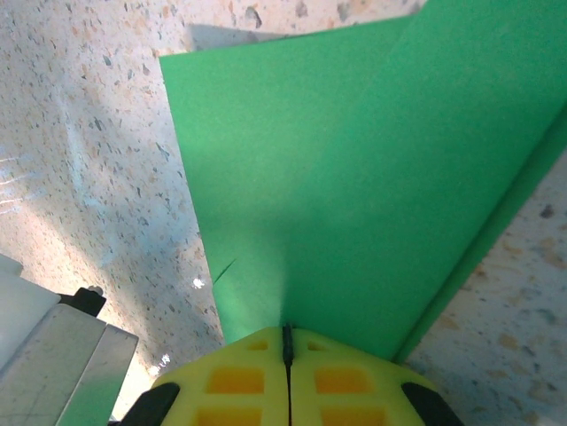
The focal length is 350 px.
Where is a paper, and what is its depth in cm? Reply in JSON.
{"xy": [354, 195], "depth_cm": 6.5}
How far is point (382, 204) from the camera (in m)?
0.063
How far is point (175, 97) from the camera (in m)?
0.089
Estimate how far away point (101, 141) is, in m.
0.127
